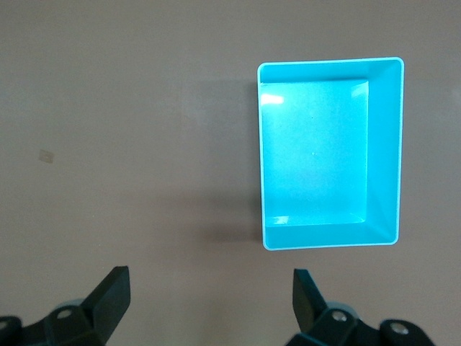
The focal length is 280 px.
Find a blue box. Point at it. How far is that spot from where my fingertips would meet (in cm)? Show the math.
Where the fingertips would meet: pixel (213, 275), depth: about 16.4 cm
Blue box: pixel (330, 114), depth: about 56.2 cm
Ahead = object depth - fingertip depth = 56.2 - 16.4 = 39.8 cm
Right of the fingertips: about 20.9 cm
Down from the fingertips: about -17.9 cm
Distance = sqrt(ahead^2 + right^2 + down^2) = sqrt(39.8^2 + 20.9^2 + (-17.9)^2) = 48.4 cm
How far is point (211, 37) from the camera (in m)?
0.543
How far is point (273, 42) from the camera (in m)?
0.544
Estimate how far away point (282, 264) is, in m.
0.601
